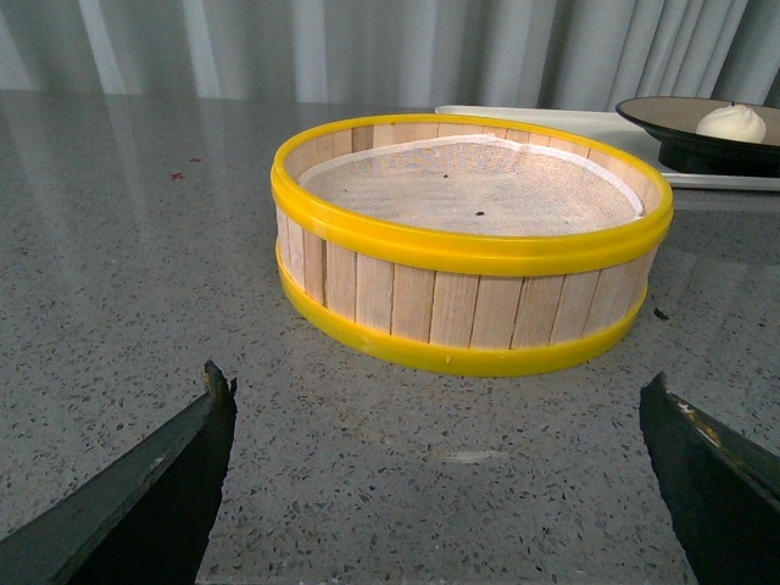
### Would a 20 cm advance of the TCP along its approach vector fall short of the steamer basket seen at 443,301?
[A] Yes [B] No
[B] No

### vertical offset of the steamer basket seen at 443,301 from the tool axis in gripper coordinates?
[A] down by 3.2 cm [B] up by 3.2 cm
[A] down by 3.2 cm

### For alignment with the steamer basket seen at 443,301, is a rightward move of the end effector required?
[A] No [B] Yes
[B] Yes

